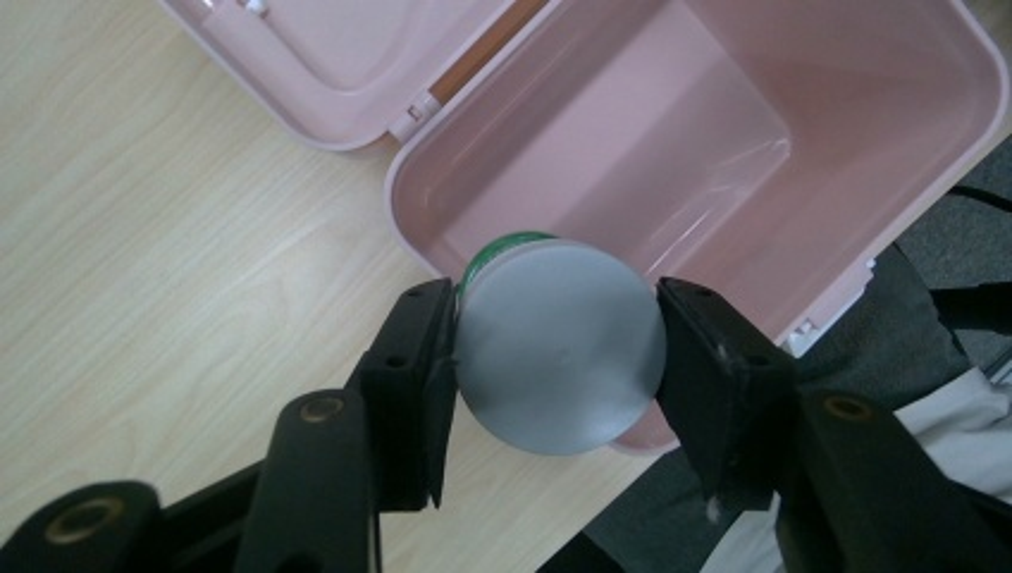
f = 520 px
Tell me: the small round container at (x=559, y=323) or the pink storage box, which is nearer the camera? Answer in a sentence.
Answer:
The nearer to the camera, of the small round container at (x=559, y=323) and the pink storage box, is the small round container.
Compared to 2 cm, is the small round container at (x=559, y=323) wider?
Answer:
Yes.
